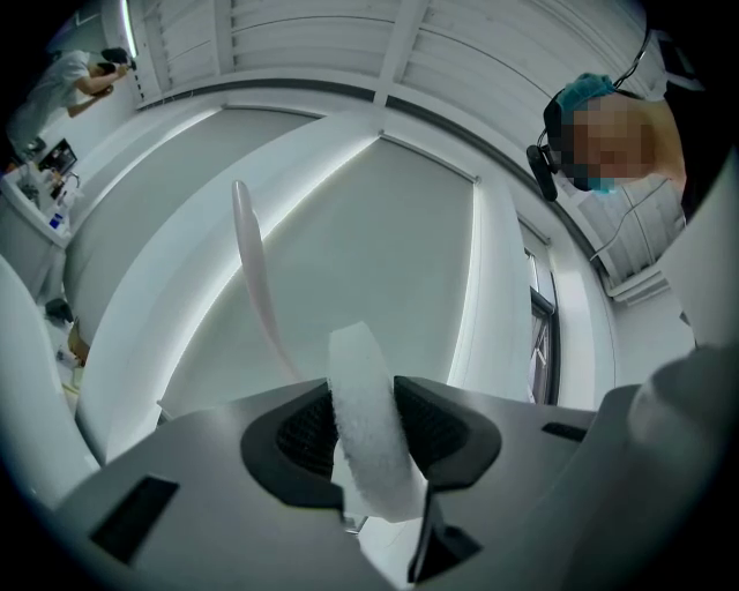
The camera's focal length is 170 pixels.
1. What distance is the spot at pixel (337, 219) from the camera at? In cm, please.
65.2
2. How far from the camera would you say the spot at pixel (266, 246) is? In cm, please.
55.0
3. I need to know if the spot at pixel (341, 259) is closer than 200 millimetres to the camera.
no
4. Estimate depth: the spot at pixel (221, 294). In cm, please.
46.0
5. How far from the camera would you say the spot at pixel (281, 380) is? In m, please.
0.423
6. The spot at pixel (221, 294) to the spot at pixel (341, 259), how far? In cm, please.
41.7
